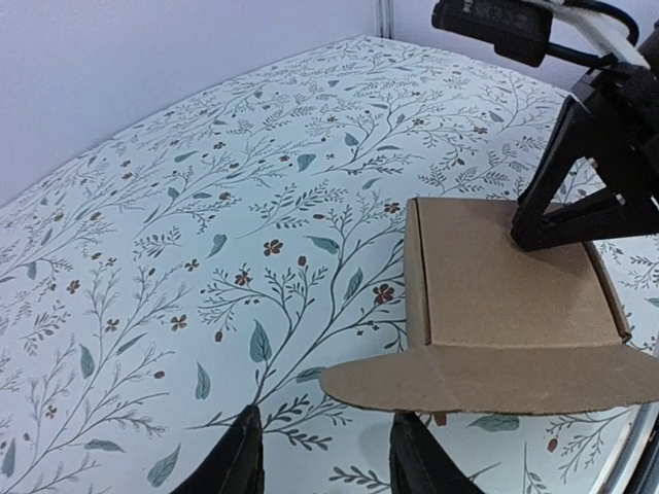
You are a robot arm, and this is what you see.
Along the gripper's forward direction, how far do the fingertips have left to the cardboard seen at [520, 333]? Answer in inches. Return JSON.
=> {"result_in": 1.7}
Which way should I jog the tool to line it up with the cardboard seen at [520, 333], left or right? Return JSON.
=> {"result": "right"}
